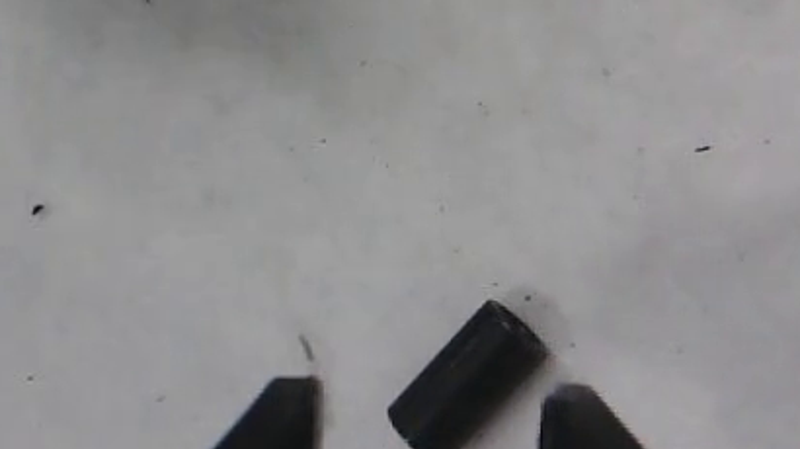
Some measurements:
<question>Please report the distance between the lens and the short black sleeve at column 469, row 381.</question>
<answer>About 20.1 cm.</answer>
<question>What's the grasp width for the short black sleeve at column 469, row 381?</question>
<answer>1.7 cm wide.</answer>
